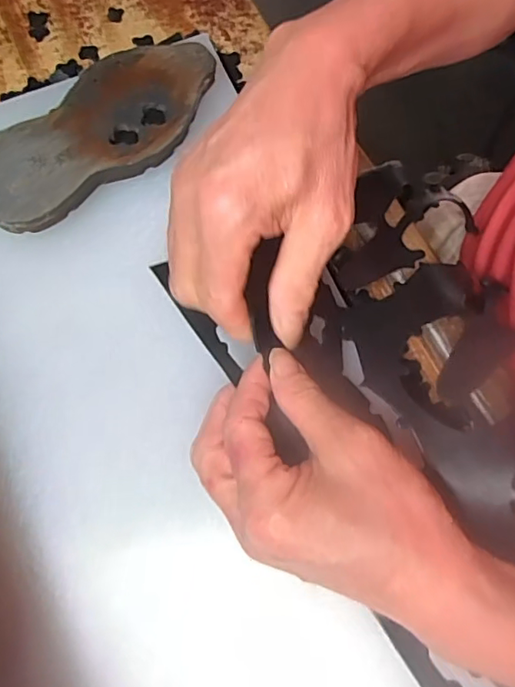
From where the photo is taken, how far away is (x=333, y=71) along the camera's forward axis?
0.229 metres

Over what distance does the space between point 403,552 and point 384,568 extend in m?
0.011

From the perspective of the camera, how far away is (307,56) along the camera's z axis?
0.230m

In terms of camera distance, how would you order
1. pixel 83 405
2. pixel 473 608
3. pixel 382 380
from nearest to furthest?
pixel 473 608, pixel 382 380, pixel 83 405

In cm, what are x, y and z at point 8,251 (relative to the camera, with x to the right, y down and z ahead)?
(-16.1, -6.0, 34.7)

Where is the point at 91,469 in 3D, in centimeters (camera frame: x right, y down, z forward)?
(-9.4, 6.9, 32.2)

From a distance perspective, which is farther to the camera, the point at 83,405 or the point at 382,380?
the point at 83,405

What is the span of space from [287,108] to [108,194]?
6.83 inches

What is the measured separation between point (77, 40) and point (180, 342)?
0.892ft

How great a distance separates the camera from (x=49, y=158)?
333mm

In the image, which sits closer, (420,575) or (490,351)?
(420,575)

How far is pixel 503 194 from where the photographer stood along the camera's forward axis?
367 mm

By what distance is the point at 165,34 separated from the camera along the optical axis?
414 mm

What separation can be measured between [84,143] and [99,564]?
24.6cm

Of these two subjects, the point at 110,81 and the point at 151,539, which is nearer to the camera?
the point at 151,539

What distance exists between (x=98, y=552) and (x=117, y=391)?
0.279ft

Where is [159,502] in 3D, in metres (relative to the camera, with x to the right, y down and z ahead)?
(-0.054, 0.085, 0.316)

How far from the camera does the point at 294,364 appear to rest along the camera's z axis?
0.277 metres

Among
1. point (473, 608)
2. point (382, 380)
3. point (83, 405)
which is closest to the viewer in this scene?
point (473, 608)

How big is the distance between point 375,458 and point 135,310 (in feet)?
0.576

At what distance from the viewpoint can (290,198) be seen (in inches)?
9.03

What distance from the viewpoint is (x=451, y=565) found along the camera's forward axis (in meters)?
0.232

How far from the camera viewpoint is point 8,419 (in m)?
0.323
